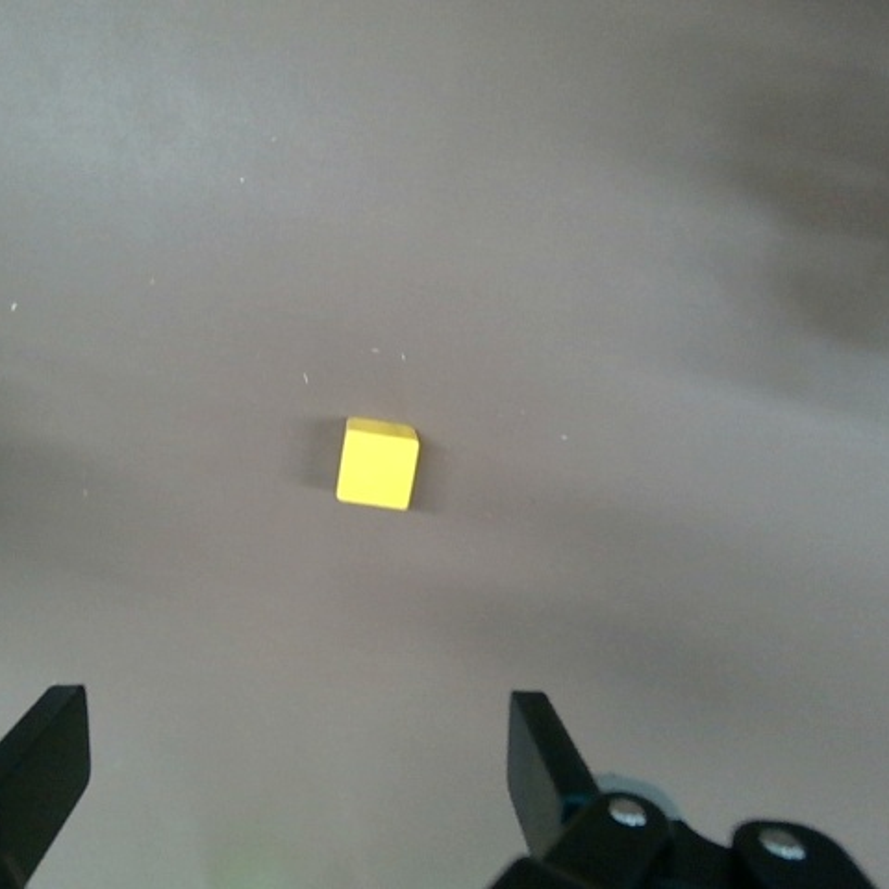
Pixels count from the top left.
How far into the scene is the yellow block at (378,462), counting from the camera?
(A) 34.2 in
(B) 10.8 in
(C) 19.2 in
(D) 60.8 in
(C) 19.2 in
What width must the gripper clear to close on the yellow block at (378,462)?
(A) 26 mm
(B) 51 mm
(B) 51 mm
